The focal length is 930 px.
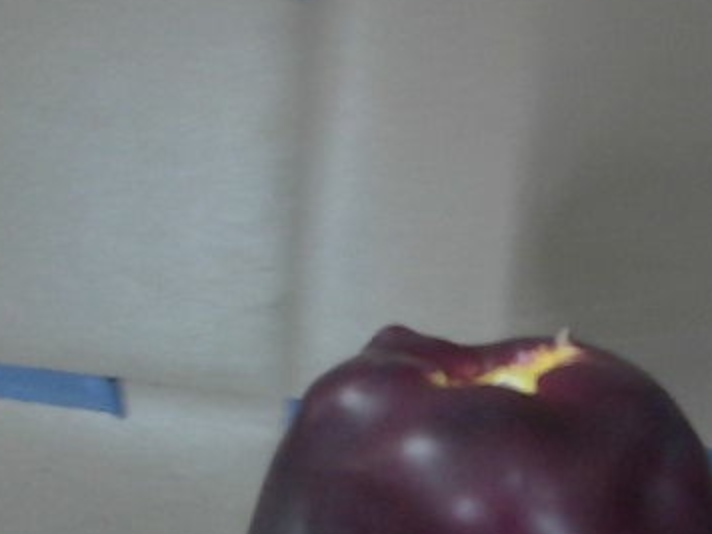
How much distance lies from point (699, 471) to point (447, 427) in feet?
0.154

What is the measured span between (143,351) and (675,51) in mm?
141

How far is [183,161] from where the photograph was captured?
0.215 meters

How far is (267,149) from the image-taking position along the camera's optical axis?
210 mm

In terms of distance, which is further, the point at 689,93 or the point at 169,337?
the point at 169,337

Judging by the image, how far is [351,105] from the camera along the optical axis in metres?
0.203

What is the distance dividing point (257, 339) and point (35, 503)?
0.082m

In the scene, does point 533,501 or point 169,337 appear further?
point 169,337

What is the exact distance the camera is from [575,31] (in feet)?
0.618

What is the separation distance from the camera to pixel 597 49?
18.9 cm

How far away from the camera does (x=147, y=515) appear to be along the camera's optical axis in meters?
0.247

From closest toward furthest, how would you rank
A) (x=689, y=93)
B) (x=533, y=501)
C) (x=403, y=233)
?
(x=533, y=501), (x=689, y=93), (x=403, y=233)

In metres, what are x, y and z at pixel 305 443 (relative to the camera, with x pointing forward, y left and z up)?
(0.145, 0.008, -0.027)

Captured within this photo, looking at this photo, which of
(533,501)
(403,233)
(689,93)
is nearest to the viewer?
(533,501)

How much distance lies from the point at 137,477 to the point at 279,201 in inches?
3.35

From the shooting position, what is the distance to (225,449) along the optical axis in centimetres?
23.6

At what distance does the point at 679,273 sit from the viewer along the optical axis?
19.9cm

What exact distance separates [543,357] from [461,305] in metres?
0.058

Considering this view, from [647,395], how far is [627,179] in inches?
2.32

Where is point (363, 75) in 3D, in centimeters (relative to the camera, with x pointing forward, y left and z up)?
(20.0, -0.2, 4.1)

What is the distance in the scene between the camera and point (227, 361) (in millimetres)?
228

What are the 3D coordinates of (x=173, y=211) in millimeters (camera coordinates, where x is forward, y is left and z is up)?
(219, 42, 13)

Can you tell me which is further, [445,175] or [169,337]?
[169,337]
